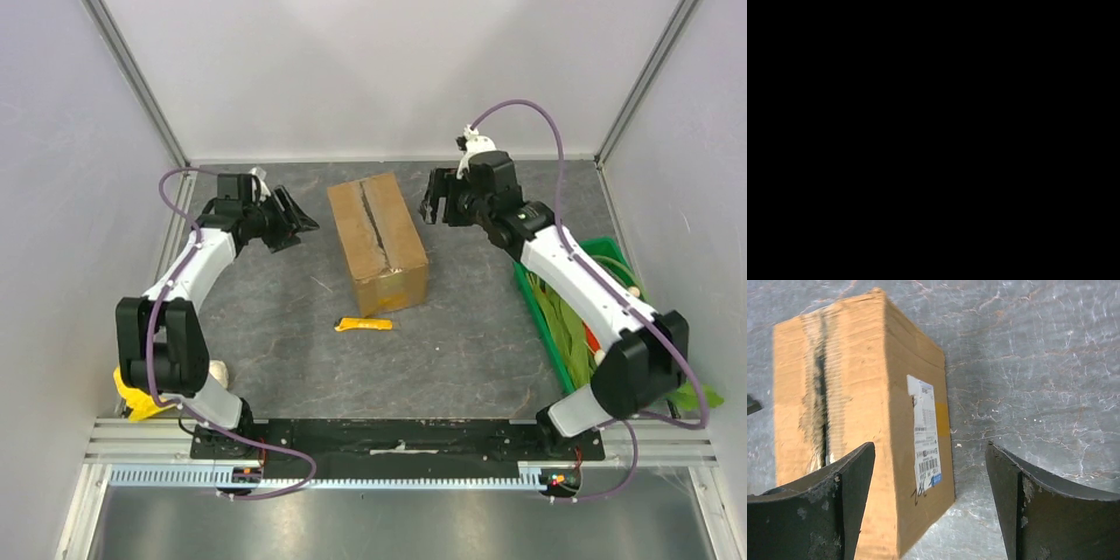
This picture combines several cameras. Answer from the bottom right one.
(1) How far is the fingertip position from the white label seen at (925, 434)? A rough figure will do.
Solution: Approximately 0.12 meters.
